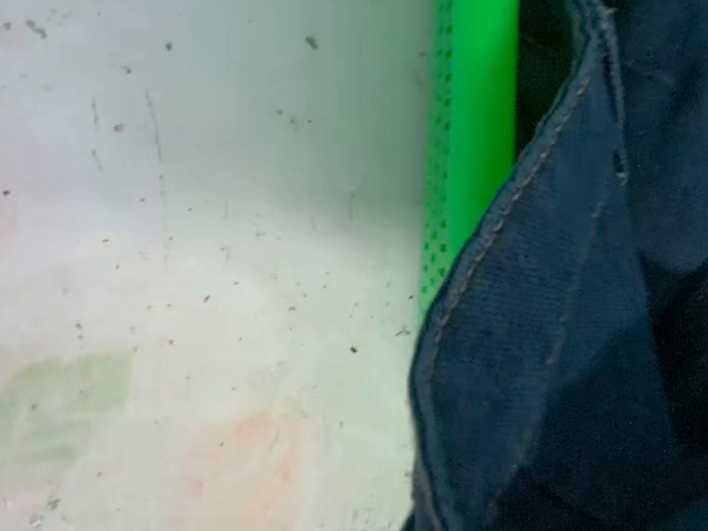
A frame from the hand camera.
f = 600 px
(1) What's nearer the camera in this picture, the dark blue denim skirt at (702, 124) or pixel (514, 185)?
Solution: That's pixel (514, 185).
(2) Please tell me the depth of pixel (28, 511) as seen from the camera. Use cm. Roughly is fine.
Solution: The depth is 20 cm.
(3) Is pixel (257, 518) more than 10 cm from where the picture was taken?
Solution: yes
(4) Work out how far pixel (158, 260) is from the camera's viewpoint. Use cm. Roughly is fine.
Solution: Depth: 21 cm.
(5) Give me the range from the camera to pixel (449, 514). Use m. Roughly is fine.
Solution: Approximately 0.08 m.
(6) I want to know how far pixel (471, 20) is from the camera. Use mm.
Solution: 140 mm.
